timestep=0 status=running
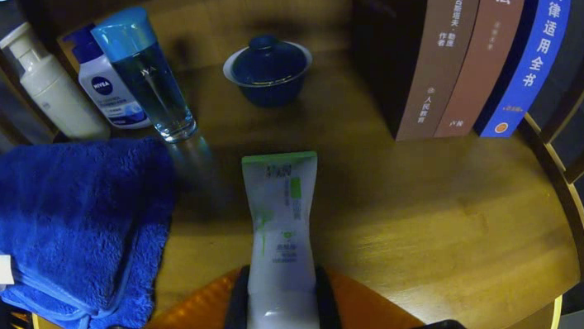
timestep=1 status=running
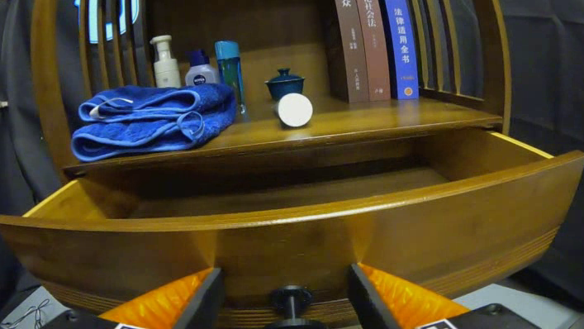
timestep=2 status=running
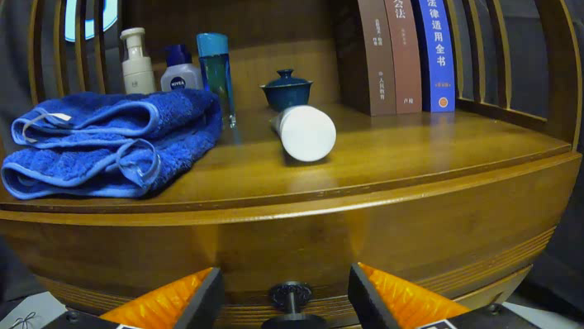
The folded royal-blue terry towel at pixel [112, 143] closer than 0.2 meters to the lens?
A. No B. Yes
B.

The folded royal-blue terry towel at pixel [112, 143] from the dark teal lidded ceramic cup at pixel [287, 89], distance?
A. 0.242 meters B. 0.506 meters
A.

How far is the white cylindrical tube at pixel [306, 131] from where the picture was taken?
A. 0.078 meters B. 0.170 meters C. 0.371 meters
B.

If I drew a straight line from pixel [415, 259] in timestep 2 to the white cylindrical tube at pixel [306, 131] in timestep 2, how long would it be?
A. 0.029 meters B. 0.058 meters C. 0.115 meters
C.

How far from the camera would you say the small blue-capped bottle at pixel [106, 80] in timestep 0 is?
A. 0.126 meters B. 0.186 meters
B.

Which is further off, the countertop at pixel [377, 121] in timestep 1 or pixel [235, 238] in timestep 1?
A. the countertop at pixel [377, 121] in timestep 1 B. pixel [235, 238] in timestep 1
A.

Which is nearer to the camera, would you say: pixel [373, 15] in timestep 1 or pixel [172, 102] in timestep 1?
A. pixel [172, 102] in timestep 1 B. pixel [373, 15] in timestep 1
A.

